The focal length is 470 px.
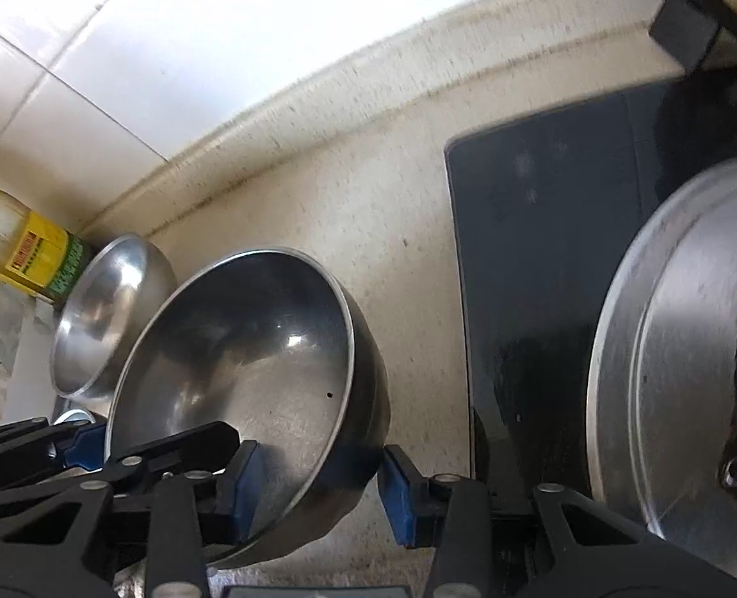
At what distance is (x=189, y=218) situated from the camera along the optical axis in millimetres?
365

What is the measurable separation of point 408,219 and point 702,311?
14.6 centimetres

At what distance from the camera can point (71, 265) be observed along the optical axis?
35.4cm

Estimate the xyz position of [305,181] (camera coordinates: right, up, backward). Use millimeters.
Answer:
(-39, 75, -297)

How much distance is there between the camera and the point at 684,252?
0.130m

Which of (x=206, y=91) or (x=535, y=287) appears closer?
(x=535, y=287)

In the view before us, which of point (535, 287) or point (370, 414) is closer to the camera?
point (370, 414)

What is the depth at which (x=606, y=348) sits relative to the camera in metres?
0.135

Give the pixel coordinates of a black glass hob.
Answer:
[537,296]

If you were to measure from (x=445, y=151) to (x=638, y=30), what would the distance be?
14.1 centimetres

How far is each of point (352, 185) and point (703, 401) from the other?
0.213m

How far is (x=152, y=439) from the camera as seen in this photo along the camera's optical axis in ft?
0.529

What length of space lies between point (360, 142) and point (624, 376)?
21.4cm

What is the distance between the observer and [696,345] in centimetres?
11.6

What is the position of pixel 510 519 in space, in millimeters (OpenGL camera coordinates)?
(28, -40, -80)

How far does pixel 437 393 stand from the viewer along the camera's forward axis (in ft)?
0.588

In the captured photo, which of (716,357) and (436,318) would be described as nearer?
(716,357)

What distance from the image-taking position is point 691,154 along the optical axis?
0.155 meters
